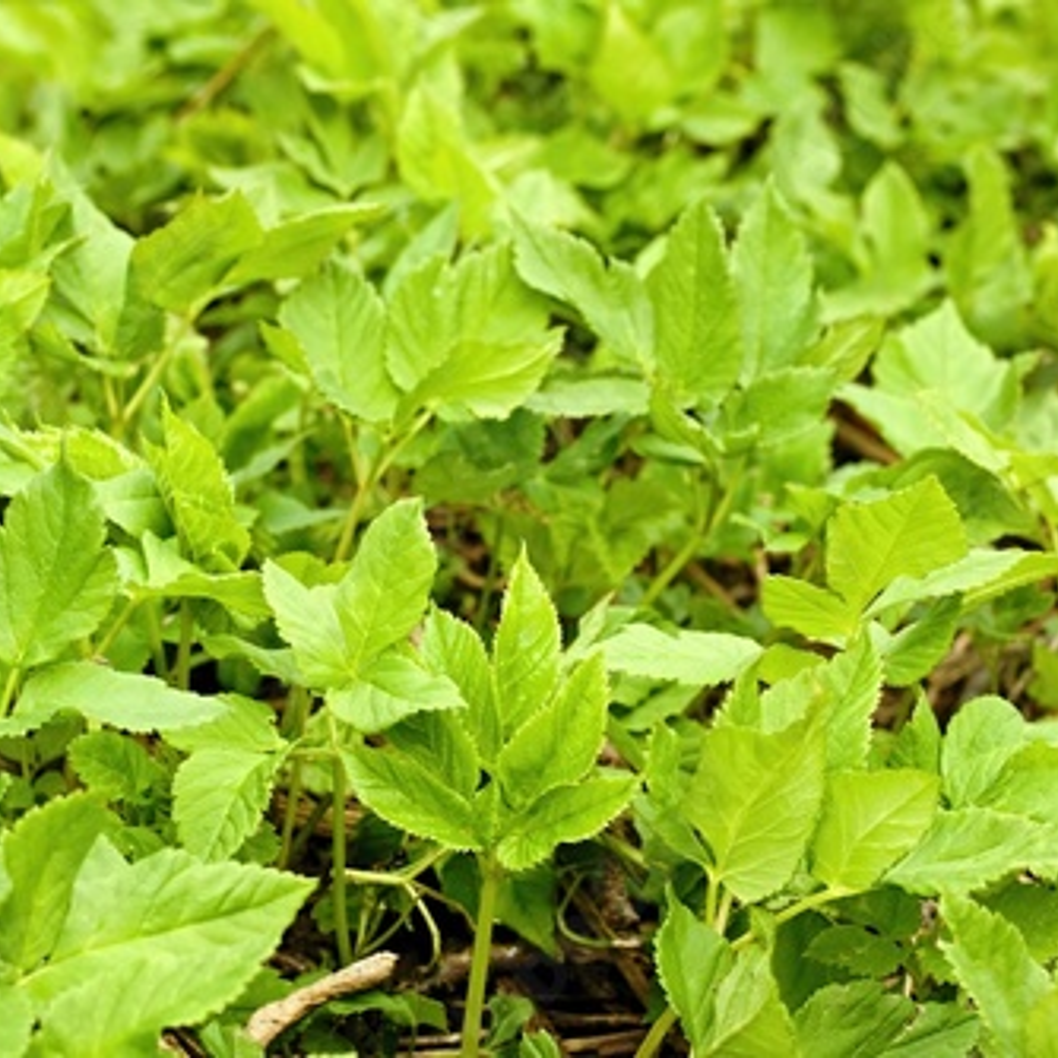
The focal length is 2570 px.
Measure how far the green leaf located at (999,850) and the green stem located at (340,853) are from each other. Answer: 16.3 cm
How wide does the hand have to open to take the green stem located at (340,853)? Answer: 0.3 cm
